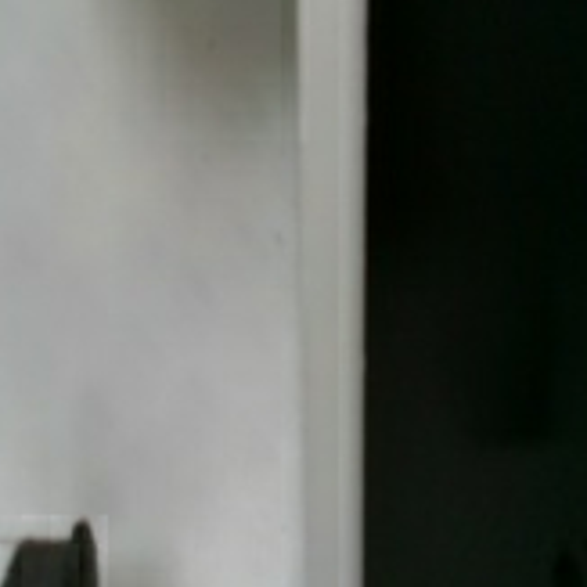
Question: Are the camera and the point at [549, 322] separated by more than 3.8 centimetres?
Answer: Yes

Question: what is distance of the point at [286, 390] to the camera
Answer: 9.1 centimetres

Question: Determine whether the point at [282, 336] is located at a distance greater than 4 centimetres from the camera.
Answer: Yes

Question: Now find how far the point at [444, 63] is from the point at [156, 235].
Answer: 4.6 centimetres

